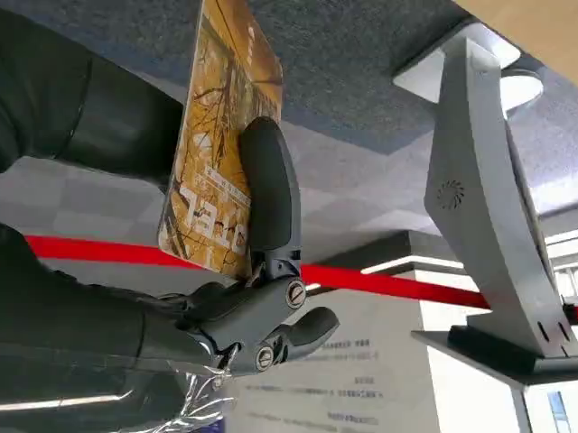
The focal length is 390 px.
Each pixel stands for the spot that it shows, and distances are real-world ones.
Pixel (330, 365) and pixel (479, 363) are 297 cm apart.
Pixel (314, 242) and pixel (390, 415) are 151 cm apart.
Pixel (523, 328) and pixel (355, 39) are 99 cm apart.
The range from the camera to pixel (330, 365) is 372 cm.
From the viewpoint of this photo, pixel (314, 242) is 351 cm away.
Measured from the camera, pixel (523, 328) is 99 cm away.
